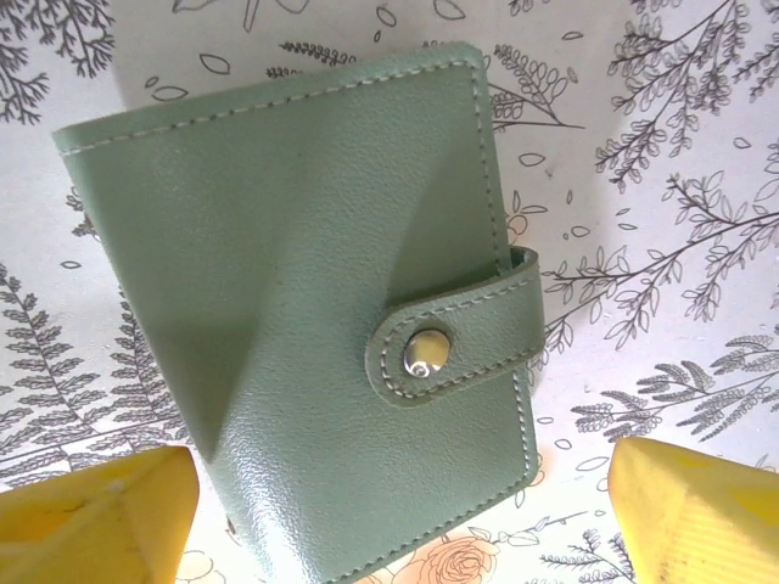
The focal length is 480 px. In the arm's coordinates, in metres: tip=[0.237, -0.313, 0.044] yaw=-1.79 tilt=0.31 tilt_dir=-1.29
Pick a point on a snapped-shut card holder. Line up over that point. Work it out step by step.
Snapped-shut card holder: pixel (304, 316)
Going straight down, the gripper lands at: (393, 446)
Offset right in the picture ≈ -0.016 m
Offset up in the picture ≈ 0.031 m
Picture right, in the arm's axes = (cos(yaw), sin(yaw)) = (cos(-1.79), sin(-1.79)) = (-0.217, -0.976)
Picture up, in the arm's axes = (-sin(yaw), cos(yaw)) = (0.976, -0.217)
Move = offset right × picture right + offset up × picture up = -0.016 × (-0.217, -0.976) + 0.031 × (0.976, -0.217) = (0.034, 0.009) m
New position = tip + move = (0.237, -0.313) + (0.034, 0.009) = (0.271, -0.304) m
Distance to move = √(0.034² + 0.009²) = 0.035 m
Lined up already (within 0.02 m)? 0.035 ≥ 0.02, so no
